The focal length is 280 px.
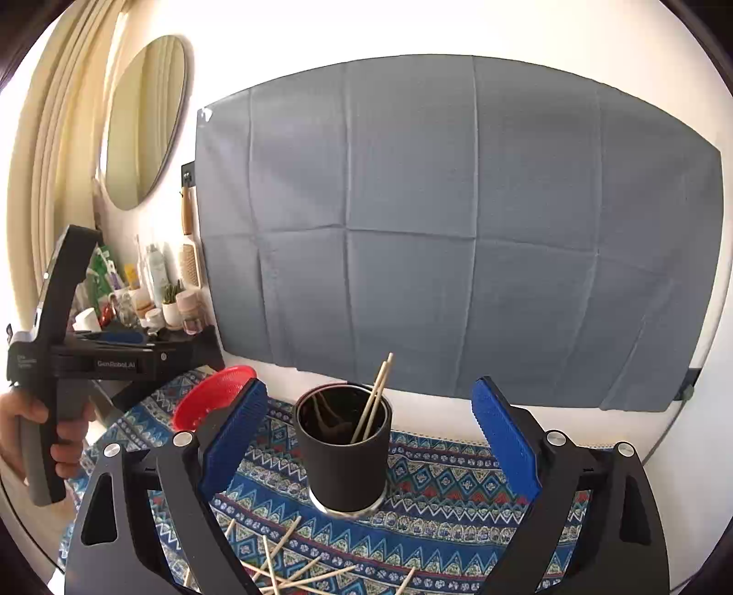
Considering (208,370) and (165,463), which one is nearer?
(165,463)

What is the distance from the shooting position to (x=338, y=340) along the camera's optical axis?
1.770ft

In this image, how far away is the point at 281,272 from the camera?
20.71 inches

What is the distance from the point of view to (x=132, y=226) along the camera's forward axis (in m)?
0.653

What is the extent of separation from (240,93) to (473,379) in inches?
28.66

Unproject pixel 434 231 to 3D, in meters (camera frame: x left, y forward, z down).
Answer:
(-0.105, 0.408, -0.111)

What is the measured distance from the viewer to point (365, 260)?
46.1 cm

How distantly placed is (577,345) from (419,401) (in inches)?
12.49

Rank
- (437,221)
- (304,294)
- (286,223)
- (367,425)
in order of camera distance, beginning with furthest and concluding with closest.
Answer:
(304,294), (286,223), (437,221), (367,425)

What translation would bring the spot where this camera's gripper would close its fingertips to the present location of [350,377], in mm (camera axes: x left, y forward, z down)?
(32, 440, 113)

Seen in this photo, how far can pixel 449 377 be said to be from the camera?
494 mm

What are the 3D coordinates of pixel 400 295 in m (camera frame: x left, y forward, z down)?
(-0.058, 0.463, -0.014)

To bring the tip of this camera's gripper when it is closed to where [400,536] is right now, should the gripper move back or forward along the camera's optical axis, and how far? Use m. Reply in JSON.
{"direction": "forward", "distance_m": 0.140}

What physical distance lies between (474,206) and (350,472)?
38.3cm

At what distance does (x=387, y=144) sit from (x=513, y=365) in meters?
0.423

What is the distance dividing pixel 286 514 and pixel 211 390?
0.288m

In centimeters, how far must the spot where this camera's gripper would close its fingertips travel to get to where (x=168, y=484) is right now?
9.7

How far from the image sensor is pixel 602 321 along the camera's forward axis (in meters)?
0.358

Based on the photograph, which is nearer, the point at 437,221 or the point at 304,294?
the point at 437,221

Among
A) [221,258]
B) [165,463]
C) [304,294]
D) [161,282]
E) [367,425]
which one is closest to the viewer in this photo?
[165,463]

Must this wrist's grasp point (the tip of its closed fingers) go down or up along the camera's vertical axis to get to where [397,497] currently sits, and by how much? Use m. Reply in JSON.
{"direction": "down", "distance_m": 0.230}

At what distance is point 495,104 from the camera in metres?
0.304

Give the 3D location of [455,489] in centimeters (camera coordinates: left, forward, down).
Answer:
(-13.0, 33.1, 26.9)

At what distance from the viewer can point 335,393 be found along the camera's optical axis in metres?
0.331

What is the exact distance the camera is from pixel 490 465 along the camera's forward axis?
35.9cm

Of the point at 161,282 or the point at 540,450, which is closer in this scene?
the point at 540,450
